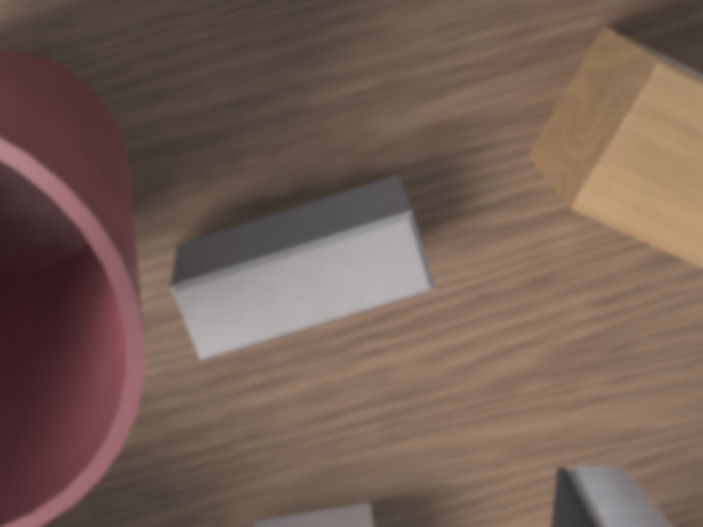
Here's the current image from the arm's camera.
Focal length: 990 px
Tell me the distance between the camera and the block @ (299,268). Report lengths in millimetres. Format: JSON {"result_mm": 222}
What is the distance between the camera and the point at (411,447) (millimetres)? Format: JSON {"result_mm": 276}
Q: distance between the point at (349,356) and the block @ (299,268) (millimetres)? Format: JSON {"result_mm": 48}
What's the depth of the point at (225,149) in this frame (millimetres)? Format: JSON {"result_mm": 234}
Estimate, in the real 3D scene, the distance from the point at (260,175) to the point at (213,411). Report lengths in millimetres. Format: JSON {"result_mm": 68}
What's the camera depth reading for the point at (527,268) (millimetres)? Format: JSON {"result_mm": 256}
